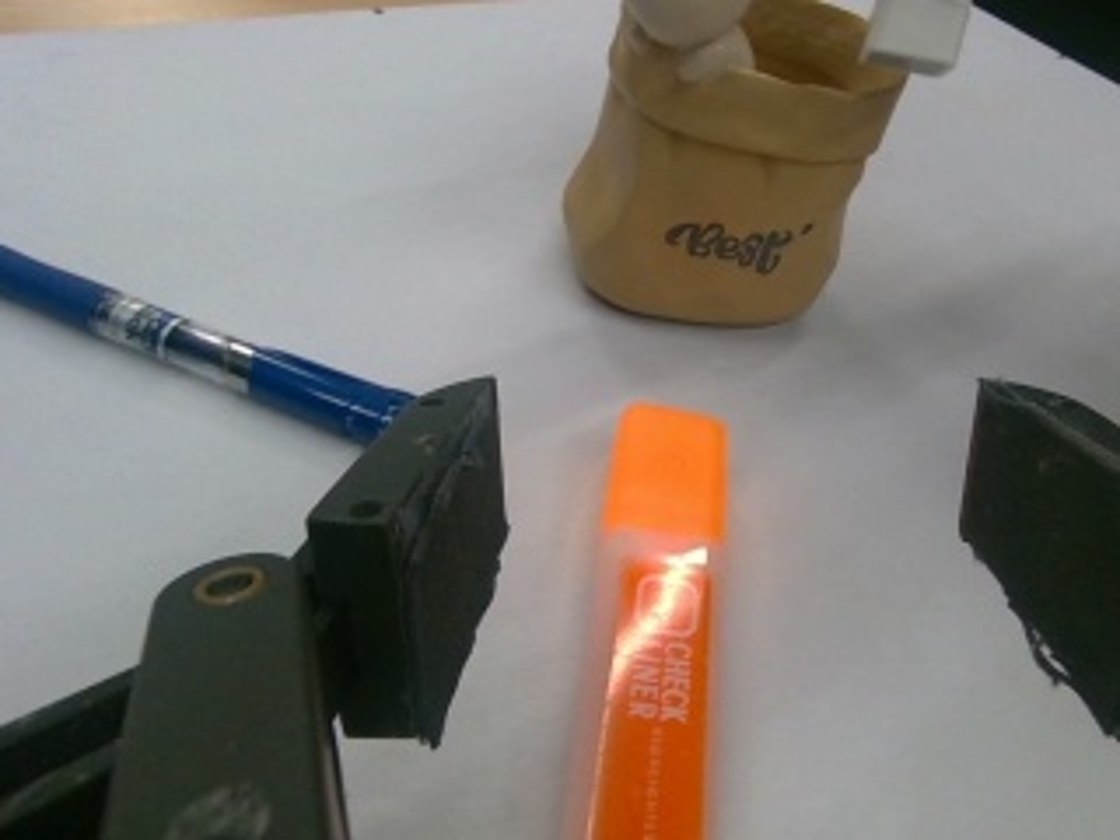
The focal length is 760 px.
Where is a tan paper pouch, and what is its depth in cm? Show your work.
Location: (722, 166)
Endpoints: (600, 117), (847, 195)
Span in the image = sqrt((847 - 600)^2 + (195 - 117)^2) = 259 px
Actual span: about 6.9 cm
Distance = focal length * actual span / span in the image = 760 * 6.9 / 259 = 20.2 cm
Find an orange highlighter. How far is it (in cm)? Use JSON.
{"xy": [645, 768], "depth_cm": 12.7}
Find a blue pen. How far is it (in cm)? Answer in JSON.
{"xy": [288, 383], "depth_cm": 17.6}
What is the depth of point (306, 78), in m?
0.288
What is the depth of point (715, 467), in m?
0.173
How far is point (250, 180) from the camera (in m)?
0.239
